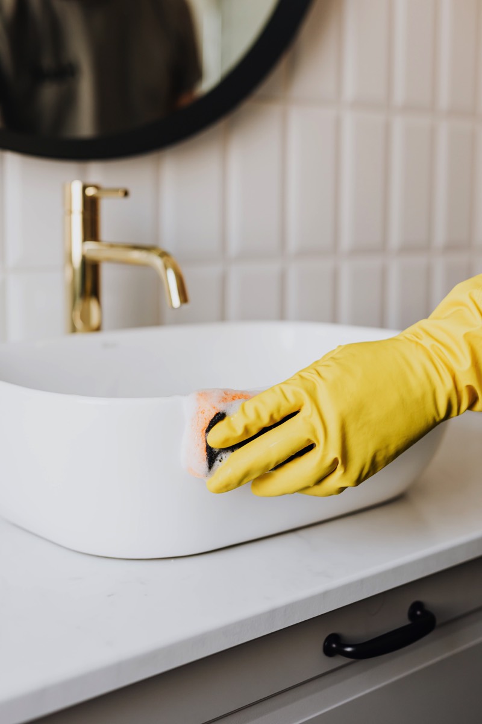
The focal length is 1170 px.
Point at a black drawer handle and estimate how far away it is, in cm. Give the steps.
Pixel: (388, 638)
Endpoints: (326, 654), (435, 619)
Span in the image = sqrt((435 - 326)^2 + (654 - 619)^2) = 114 px
Actual span: about 9.6 cm
Depth = focal length * actual span / span in the image = 1170 * 9.6 / 114 = 98.5 cm
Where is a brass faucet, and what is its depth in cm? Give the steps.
Pixel: (101, 252)
Endpoints: (65, 187), (173, 307)
Span in the image = sqrt((173 - 65)^2 + (307 - 187)^2) = 161 px
Actual span: about 18.5 cm
Depth = focal length * actual span / span in the image = 1170 * 18.5 / 161 = 134.4 cm
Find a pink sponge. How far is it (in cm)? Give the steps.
Pixel: (203, 423)
Endpoints: (191, 474), (221, 390)
Span in the image = sqrt((221 - 191)^2 + (474 - 390)^2) = 89 px
Actual span: about 6.8 cm
Depth = focal length * actual span / span in the image = 1170 * 6.8 / 89 = 89.4 cm
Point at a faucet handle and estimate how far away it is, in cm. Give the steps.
Pixel: (105, 192)
Endpoints: (84, 191), (128, 193)
Span in the image = sqrt((128 - 84)^2 + (193 - 191)^2) = 44 px
Actual span: about 4.9 cm
Depth = focal length * actual span / span in the image = 1170 * 4.9 / 44 = 130.3 cm
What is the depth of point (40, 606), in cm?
88.2
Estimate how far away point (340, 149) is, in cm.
171.8
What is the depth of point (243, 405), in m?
0.894
